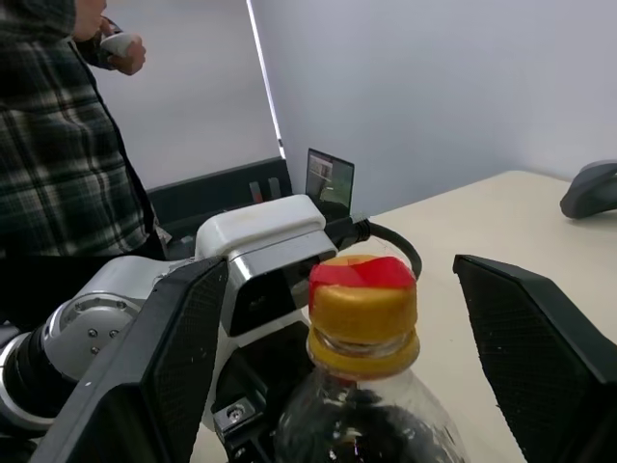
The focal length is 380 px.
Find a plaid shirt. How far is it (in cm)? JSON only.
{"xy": [73, 198], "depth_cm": 68.2}
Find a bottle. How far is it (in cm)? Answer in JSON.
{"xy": [361, 410], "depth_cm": 9.9}
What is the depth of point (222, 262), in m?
0.09
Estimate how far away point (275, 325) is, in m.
0.16
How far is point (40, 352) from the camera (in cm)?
22.4
